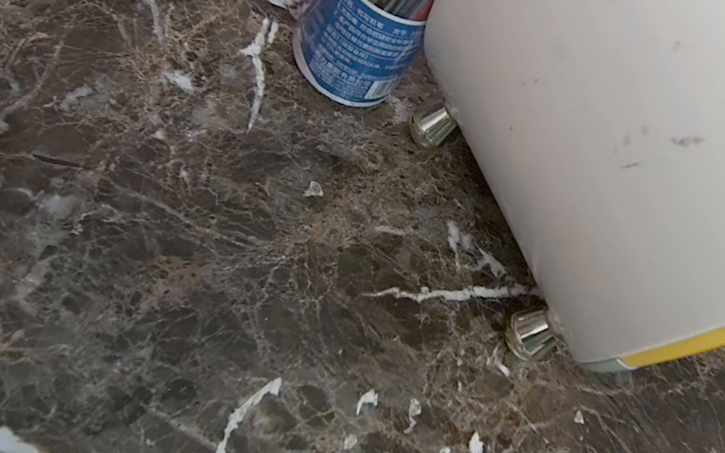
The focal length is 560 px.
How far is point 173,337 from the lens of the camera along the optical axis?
0.252m

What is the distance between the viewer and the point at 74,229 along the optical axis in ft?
0.827

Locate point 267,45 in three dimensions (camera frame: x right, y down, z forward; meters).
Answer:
(-0.052, -0.096, 0.320)

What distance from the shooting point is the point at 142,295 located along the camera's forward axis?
0.253 meters

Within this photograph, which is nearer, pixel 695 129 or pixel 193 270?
pixel 695 129

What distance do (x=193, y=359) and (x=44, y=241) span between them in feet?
0.243

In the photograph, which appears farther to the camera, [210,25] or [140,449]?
[210,25]

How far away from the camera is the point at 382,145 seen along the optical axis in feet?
1.073

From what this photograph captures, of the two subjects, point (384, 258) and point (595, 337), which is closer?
point (595, 337)

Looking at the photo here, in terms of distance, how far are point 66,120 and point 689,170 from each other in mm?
255

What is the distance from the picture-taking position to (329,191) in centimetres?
30.3

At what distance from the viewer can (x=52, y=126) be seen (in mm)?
263

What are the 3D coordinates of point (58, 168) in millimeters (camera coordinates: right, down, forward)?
(-128, -24, 258)

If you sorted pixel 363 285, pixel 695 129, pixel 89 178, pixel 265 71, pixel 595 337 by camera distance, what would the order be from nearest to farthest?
pixel 695 129 < pixel 595 337 < pixel 89 178 < pixel 363 285 < pixel 265 71

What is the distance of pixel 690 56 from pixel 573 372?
8.21 inches

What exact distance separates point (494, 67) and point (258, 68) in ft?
0.461

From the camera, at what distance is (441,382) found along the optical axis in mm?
289

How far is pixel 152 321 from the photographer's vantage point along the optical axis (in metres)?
0.251

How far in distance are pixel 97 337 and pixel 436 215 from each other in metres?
0.174

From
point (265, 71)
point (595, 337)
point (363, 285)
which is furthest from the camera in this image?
point (265, 71)

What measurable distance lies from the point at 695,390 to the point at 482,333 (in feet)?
0.547

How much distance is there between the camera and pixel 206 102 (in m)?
0.294

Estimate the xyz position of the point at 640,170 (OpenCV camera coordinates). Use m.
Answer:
(0.094, -0.018, 0.180)
